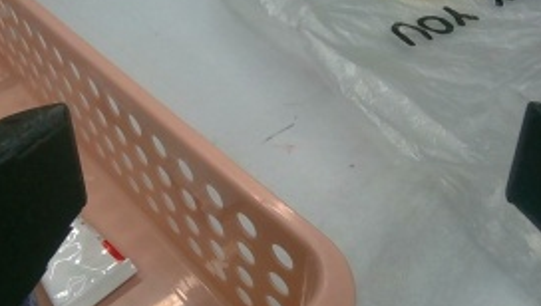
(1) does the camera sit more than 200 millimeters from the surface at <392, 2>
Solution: Yes.
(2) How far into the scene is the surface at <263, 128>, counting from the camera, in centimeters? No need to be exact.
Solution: 26 centimeters.
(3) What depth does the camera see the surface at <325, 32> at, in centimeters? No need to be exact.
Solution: 32 centimeters.
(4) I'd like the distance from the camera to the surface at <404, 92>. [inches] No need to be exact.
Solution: 11 inches.
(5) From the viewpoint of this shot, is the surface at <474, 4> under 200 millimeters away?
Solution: No.
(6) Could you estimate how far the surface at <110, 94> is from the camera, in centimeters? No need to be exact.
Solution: 16 centimeters.
